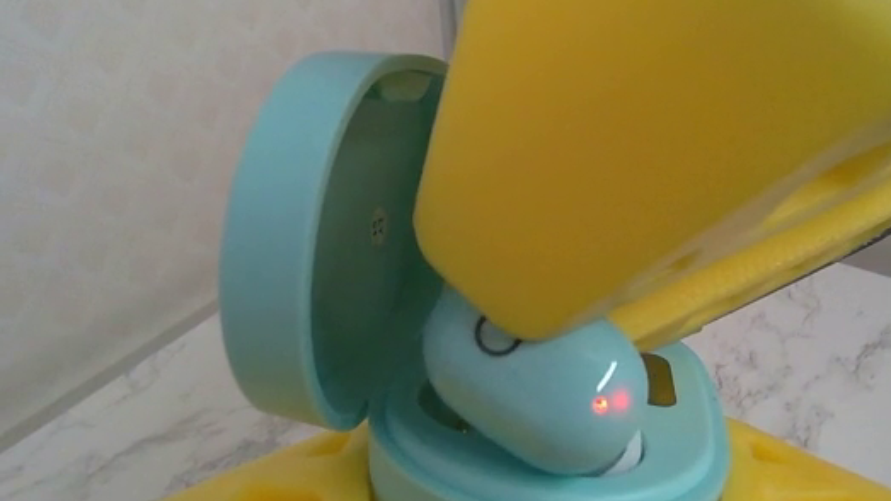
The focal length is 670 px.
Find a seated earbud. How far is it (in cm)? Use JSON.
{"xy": [563, 401], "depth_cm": 5.5}
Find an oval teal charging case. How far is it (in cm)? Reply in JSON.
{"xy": [331, 290], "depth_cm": 7.6}
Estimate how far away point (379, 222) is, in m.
0.088
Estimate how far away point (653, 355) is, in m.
0.088
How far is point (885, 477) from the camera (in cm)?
44.8
